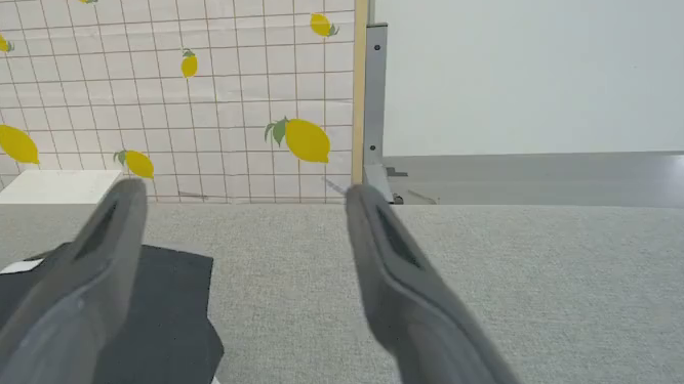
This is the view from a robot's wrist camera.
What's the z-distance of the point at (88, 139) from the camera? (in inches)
36.2 inches
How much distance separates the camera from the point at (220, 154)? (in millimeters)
945 millimeters
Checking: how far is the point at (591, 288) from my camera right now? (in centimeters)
36.0 centimeters
